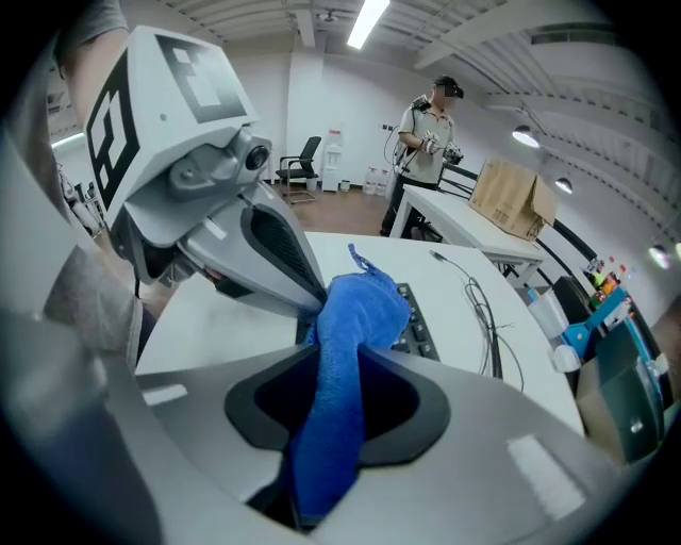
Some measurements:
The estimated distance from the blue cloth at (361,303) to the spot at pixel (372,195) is 132 inches.
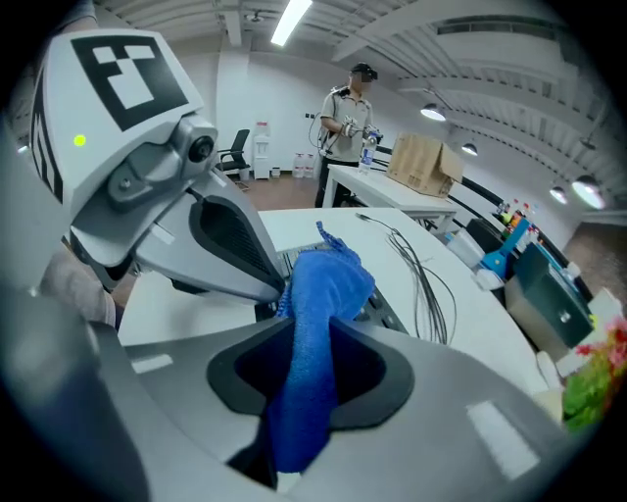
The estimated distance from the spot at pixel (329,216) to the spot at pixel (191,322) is 12 inches.
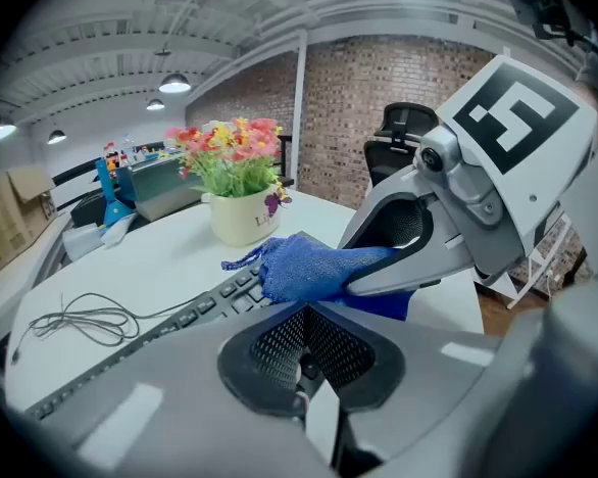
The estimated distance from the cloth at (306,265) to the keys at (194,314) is 4 inches.
